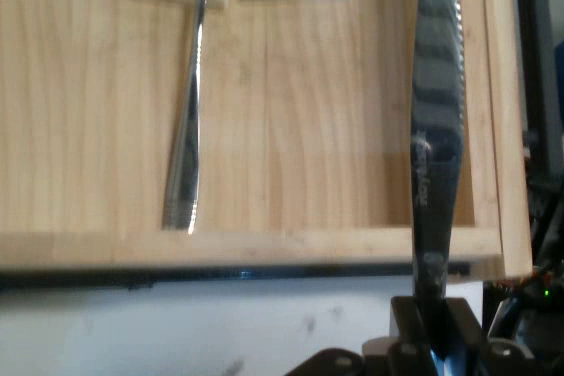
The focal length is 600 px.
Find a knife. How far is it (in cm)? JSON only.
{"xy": [438, 162], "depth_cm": 16.5}
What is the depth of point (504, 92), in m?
0.35
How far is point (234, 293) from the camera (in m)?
0.41
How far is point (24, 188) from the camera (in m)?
0.38
